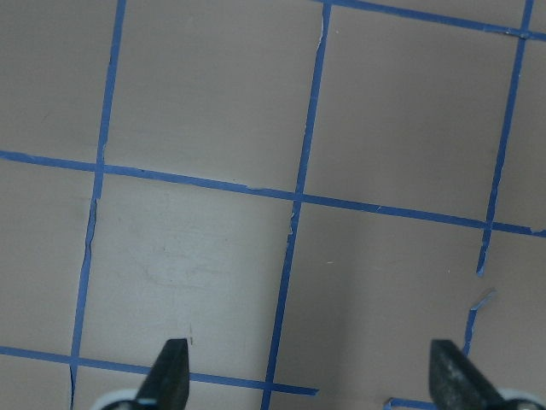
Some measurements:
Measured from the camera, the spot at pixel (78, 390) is 48.7 cm away.
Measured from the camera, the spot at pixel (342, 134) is 48.1 cm away.
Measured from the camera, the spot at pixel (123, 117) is 47.0 cm away.
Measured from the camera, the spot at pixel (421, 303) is 49.7 cm away.
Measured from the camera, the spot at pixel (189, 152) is 47.5 cm away.
